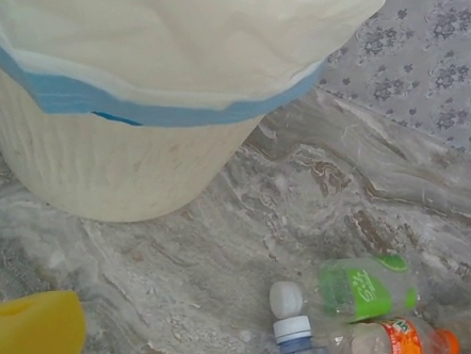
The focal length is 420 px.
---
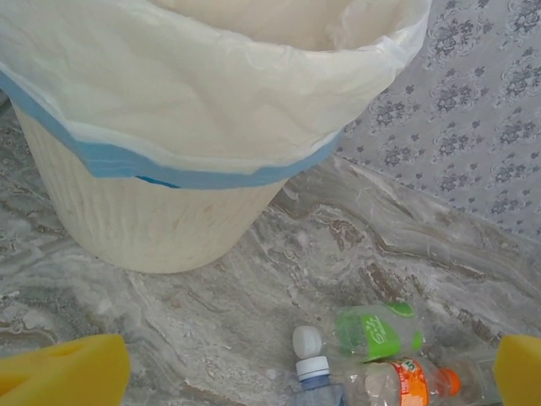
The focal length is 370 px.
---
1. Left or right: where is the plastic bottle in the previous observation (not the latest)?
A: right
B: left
A
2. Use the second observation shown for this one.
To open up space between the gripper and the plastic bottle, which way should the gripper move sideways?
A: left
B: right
A
